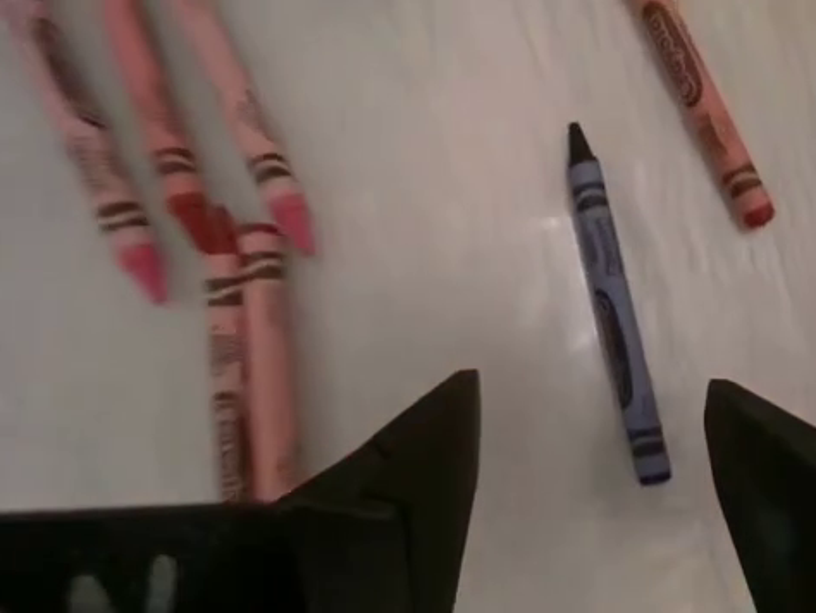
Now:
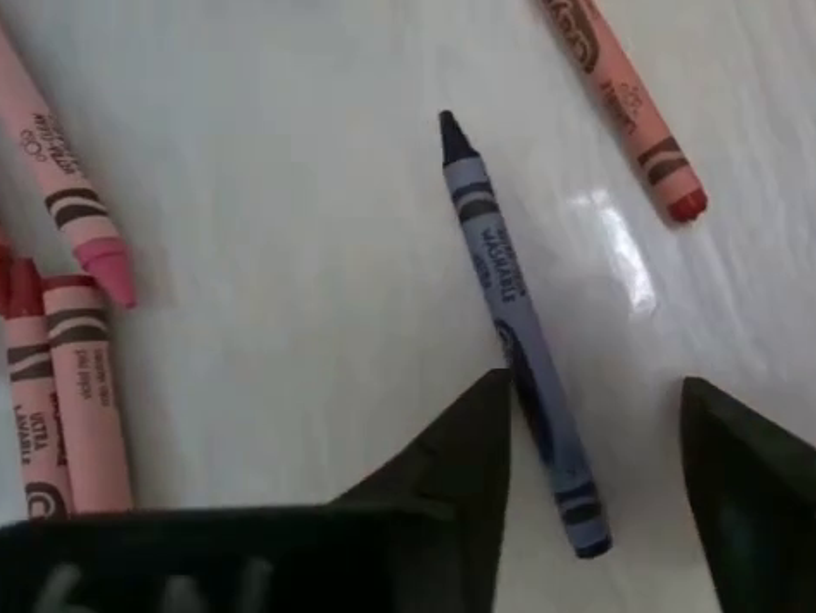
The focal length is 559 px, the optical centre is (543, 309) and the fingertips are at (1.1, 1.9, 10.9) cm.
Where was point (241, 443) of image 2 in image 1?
[386, 376]
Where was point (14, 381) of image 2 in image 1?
[210, 306]
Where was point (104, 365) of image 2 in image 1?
[283, 300]
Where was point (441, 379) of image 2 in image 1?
[546, 339]
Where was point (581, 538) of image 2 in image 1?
[645, 468]
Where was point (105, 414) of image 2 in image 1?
[281, 340]
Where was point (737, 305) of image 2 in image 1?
[789, 299]
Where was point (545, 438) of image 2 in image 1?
[626, 387]
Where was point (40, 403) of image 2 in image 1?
[231, 327]
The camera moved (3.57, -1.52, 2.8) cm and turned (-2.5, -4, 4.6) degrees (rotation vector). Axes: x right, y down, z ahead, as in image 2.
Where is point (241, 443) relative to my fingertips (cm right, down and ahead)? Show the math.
In image 1: (386, 376)
Lens distortion: small
Corrected for the turn = (386, 376) rotated by (2.5, 4, -4.6) degrees = (433, 361)
Parallax in x = 433 - 241 = 192 px
Pixels from centre = 433 - 543 = -110 px
Depth = (focal length * move right - pixels from centre * move ahead) / parallax = (559 * 3.57 - (-110) * 2.8) / 192 = (1995.63 - (-308)) / 192 = 2303.63 / 192 = 12.0 cm
Right of the camera = (x - centre x) * depth / focal length = (241 - 543) * 12.0 / 559 = -6.5 cm
Down from the camera = (y - centre y) * depth / focal length = (443 - 309) * 12.0 / 559 = 2.9 cm
Offset = (right, down, depth) - fingertips = (-6.5, 2.9, 12.0) - (1.1, 1.9, 10.9) = (-7.6, 1.0, 1.1) cm
Between the fingers? no
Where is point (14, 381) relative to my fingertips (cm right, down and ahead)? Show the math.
In image 1: (210, 306)
Lens distortion: small
Corrected for the turn = (210, 306) rotated by (2.5, 4, -4.6) degrees = (261, 306)
Parallax in x = 261 - 14 = 247 px
Pixels from centre = 261 - 543 = -282 px
Depth = (focal length * move right - pixels from centre * move ahead) / parallax = (559 * 3.57 - (-282) * 2.8) / 247 = (1995.63 - (-789.6)) / 247 = 2785.23 / 247 = 11.3 cm
Right of the camera = (x - centre x) * depth / focal length = (14 - 543) * 11.3 / 559 = -10.7 cm
Down from the camera = (y - centre y) * depth / focal length = (381 - 309) * 11.3 / 559 = 1.5 cm
Offset = (right, down, depth) - fingertips = (-10.7, 1.5, 11.3) - (1.1, 1.9, 10.9) = (-11.8, -0.4, 0.4) cm
Between the fingers? no
